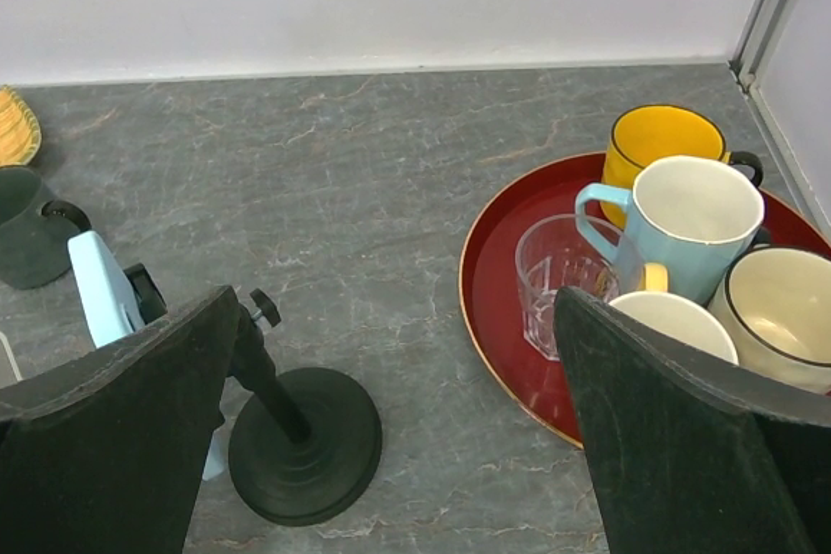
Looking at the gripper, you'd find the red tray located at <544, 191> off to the right in this shot.
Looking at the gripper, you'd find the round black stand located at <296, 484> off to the left in this shot.
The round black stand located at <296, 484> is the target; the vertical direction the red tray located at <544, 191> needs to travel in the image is down.
